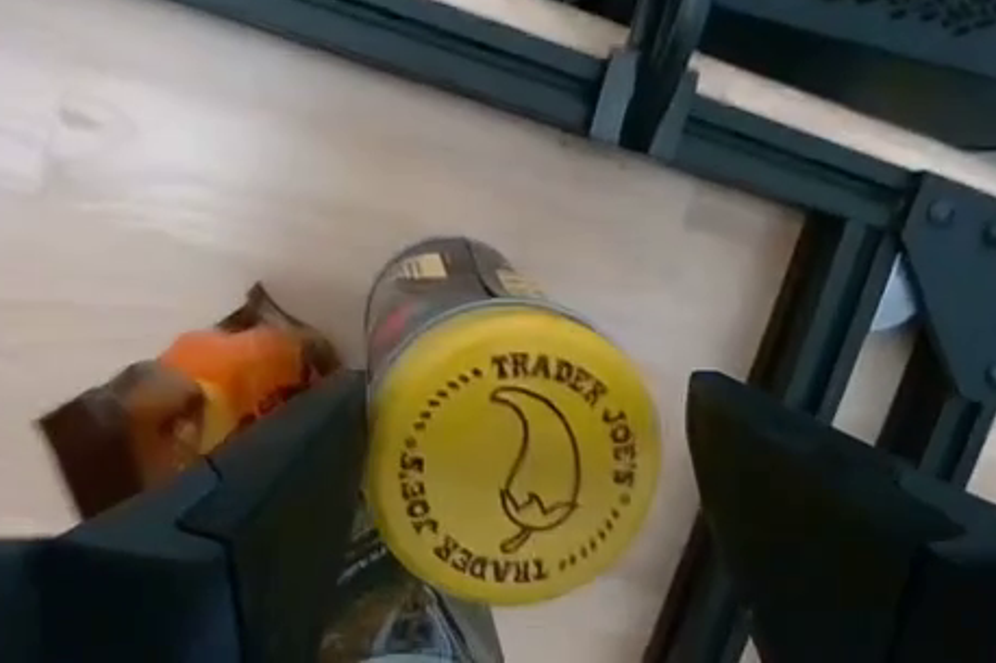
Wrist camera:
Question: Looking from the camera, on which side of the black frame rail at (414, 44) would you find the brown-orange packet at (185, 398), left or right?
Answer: Left

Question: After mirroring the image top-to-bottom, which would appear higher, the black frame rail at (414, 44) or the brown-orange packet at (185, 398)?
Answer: The brown-orange packet

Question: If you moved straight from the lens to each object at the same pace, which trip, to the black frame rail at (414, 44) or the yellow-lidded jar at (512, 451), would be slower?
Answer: The black frame rail

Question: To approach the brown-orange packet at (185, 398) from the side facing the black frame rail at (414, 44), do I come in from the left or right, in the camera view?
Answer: Right

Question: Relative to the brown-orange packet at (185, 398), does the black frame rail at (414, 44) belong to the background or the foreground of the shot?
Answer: The background

